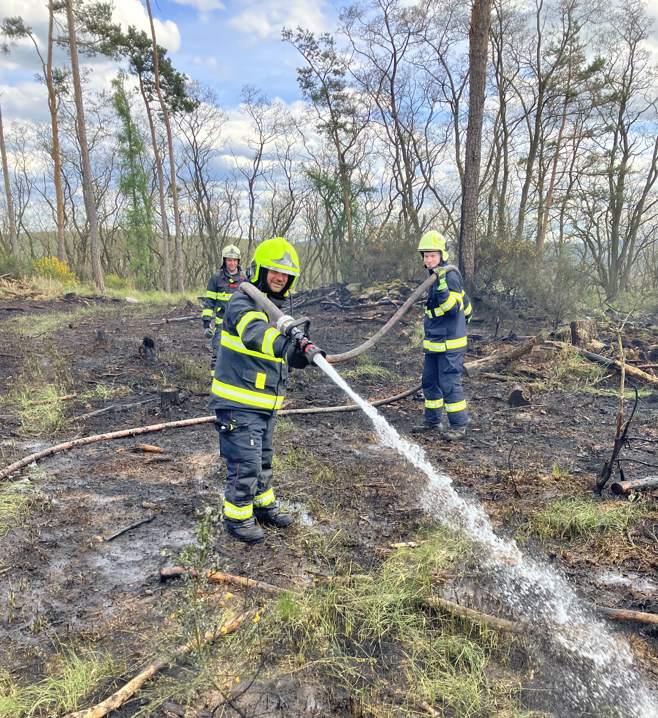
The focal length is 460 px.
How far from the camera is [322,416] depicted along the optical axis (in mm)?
6371

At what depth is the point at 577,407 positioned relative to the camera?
6656 millimetres

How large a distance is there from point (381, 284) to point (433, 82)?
13.0m

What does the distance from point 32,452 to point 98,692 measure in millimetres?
3581

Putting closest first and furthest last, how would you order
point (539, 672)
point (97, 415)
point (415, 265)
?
point (539, 672) < point (97, 415) < point (415, 265)

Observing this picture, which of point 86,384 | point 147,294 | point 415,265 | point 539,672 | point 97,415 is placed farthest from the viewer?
point 147,294

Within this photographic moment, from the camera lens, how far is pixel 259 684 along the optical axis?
2135mm

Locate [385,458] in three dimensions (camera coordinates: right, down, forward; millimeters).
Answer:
(614, 1081, 5000)

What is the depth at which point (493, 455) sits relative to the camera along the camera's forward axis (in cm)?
507

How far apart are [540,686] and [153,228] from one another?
3308cm

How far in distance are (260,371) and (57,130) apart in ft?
78.9

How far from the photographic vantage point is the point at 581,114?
804 inches

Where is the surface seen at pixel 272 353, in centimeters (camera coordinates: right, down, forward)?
(-37, -4, 303)

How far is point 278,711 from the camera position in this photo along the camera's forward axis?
201 cm

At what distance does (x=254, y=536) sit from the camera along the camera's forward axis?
3.29 m

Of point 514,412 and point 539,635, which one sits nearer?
point 539,635

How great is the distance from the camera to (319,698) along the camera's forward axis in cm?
208

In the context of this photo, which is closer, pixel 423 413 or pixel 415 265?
pixel 423 413

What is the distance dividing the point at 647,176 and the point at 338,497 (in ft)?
81.0

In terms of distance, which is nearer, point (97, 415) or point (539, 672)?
point (539, 672)

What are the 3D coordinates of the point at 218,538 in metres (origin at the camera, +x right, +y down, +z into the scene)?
(-0.81, 1.31, 3.37)

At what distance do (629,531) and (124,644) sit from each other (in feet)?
11.2

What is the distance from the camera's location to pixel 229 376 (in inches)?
128
